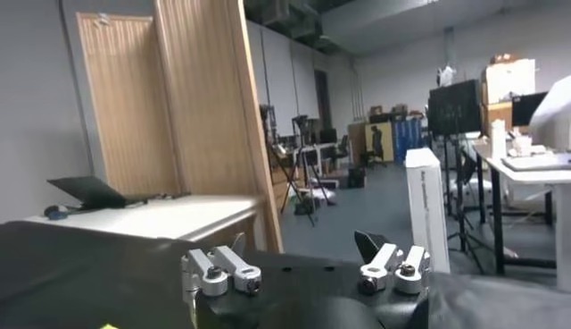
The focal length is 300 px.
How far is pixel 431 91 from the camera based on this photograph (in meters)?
2.013

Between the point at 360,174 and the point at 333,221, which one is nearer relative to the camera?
the point at 333,221

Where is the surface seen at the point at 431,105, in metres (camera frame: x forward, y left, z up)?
(2.015, -0.996, 0.439)

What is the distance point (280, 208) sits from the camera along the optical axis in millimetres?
4321

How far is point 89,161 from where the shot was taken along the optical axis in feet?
11.171

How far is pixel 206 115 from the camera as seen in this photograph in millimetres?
1761

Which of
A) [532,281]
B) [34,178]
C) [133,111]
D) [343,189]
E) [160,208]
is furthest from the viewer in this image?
[343,189]

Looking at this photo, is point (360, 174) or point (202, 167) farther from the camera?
point (360, 174)

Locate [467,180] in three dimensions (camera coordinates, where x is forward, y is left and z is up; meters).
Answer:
(3.402, -2.112, -0.121)

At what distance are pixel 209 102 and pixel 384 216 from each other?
7.991 ft

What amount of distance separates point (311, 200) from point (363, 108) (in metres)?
4.717

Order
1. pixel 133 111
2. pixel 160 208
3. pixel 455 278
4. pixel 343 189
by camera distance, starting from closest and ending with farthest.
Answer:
1. pixel 455 278
2. pixel 160 208
3. pixel 133 111
4. pixel 343 189

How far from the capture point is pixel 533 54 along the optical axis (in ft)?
20.576

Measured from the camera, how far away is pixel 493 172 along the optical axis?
1.751 metres

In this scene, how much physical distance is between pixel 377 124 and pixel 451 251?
18.554ft

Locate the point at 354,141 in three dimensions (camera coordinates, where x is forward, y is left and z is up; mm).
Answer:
(7707, -1773, 734)

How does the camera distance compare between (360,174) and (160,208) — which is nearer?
(160,208)

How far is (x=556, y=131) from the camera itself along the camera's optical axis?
1824 mm

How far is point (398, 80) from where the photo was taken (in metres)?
7.588

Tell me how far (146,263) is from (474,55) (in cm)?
830.4

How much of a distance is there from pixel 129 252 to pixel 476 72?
8.171 m

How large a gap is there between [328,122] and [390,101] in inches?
67.54

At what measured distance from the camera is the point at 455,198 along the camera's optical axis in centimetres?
318.2
